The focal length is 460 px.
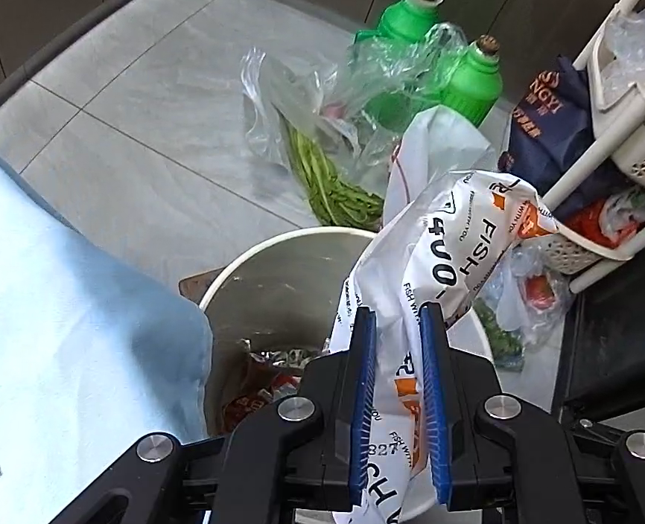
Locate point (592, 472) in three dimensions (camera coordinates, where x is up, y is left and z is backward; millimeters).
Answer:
(-39, -45, -64)

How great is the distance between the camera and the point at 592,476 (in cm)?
6.2

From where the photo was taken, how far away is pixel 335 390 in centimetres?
9.3

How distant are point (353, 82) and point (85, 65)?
2.185 ft

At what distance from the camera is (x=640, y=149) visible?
53.0 centimetres

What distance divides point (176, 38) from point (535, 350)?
3.643ft

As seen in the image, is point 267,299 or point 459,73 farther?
point 459,73

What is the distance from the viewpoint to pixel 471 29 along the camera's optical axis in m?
0.992

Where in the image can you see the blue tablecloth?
[60, 331]

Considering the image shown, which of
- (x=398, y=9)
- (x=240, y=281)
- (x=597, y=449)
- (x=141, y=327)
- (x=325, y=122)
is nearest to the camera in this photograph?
(x=597, y=449)

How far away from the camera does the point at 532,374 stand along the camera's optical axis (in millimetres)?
811

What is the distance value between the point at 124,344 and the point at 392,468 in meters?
0.107

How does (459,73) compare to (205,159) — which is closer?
(459,73)

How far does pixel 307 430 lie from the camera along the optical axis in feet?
0.263

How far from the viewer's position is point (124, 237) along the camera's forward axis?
78.3 centimetres

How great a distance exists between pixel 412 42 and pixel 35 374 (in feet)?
2.634

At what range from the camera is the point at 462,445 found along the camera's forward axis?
7.4 centimetres

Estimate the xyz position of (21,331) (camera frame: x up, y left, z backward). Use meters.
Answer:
(-0.030, 0.118, -0.149)
